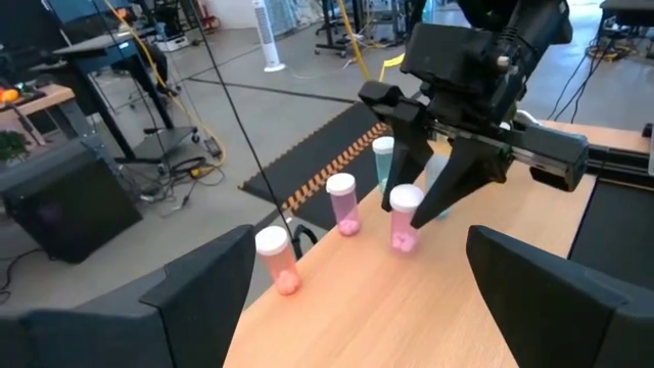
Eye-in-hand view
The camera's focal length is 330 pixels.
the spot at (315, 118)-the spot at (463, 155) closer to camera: spot at (463, 155)
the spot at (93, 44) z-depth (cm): 235
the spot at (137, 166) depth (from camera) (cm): 276
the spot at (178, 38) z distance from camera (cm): 537
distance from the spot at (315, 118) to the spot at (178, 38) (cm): 379
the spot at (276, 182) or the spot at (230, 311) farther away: spot at (276, 182)
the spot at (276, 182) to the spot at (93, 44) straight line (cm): 166
